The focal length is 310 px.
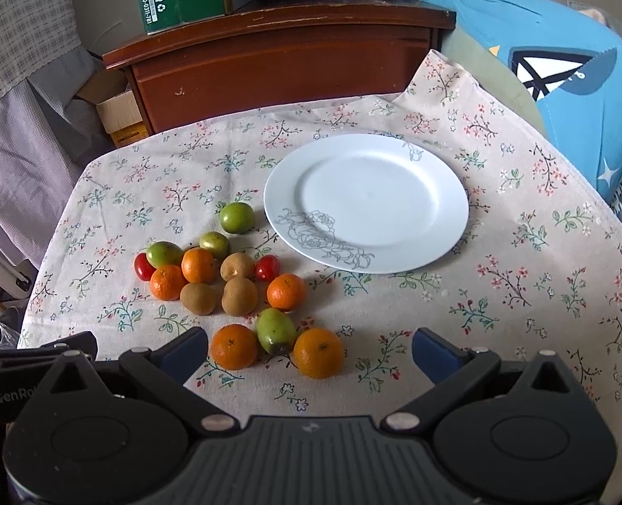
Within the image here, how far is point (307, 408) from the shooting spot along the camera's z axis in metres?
0.19

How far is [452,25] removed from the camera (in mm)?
330

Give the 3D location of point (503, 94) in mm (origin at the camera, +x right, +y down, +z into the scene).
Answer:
(224, -184, 281)

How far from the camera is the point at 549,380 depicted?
0.06m

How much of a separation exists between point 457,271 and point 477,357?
19.3 centimetres

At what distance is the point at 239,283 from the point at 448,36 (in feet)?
1.47

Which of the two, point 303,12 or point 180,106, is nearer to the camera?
point 303,12

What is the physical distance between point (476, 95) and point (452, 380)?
1.212 ft

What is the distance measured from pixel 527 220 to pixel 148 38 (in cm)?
49.8

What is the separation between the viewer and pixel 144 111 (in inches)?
15.66

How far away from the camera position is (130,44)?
0.30m

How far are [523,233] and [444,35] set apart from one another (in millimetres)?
324

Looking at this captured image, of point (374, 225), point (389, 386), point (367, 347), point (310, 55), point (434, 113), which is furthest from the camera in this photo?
point (434, 113)

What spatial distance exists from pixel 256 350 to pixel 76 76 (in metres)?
0.66

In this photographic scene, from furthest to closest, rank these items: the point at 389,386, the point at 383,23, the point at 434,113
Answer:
the point at 434,113, the point at 383,23, the point at 389,386

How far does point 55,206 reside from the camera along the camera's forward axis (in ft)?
1.61

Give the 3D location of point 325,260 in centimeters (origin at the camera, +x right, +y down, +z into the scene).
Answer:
(1.1, 0.7, 25.3)

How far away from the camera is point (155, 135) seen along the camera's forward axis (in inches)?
16.68

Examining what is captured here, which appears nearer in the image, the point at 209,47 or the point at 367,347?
the point at 367,347

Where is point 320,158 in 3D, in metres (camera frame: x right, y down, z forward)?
(0.011, -0.108, 0.351)

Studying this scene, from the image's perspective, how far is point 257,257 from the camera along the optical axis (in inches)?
11.02

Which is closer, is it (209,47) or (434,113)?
(209,47)

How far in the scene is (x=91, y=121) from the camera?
1.560 feet
